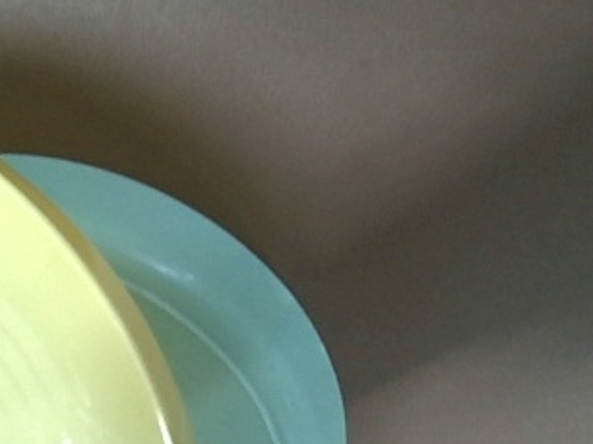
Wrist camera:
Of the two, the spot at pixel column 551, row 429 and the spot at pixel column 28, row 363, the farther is the spot at pixel column 551, row 429.
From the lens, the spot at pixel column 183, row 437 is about 6 inches away.
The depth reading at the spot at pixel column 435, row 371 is 9 inches.
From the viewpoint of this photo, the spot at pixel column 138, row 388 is 6 inches away.
